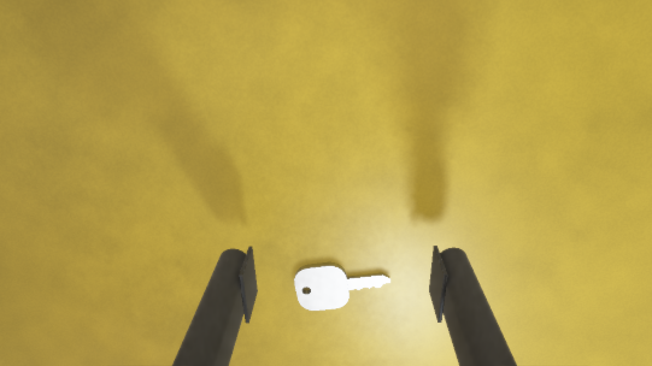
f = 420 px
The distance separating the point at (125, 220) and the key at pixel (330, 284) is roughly 8.7 cm.
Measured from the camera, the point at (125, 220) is 17.0 cm away.
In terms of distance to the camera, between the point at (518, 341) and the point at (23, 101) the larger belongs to the point at (518, 341).
